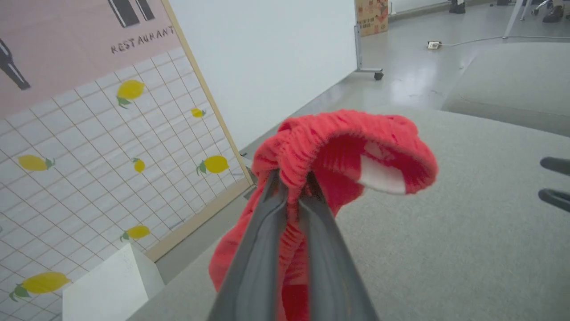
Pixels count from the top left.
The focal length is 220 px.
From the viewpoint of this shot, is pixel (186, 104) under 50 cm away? no
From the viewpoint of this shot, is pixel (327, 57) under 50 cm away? no
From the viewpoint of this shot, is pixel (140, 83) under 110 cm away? yes
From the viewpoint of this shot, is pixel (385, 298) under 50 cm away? yes
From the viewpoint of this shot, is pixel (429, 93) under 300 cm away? yes
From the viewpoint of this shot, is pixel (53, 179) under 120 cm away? yes
